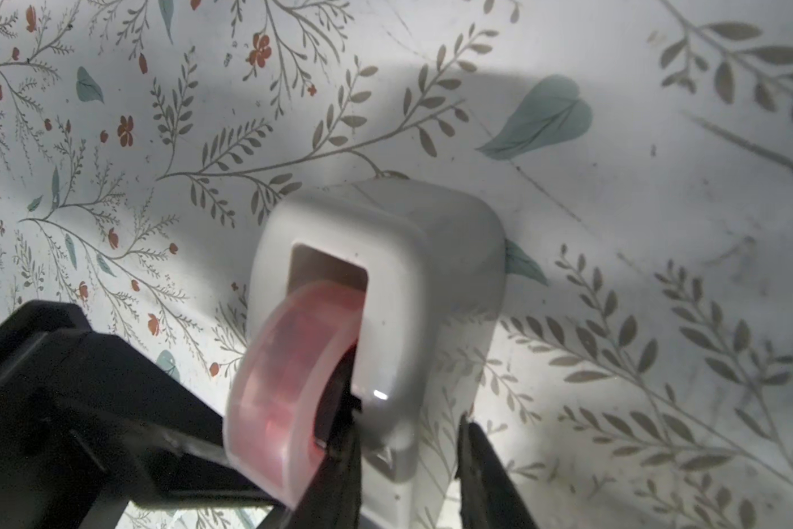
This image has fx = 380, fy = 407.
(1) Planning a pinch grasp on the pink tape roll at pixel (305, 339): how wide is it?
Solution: Looks like 20 millimeters.
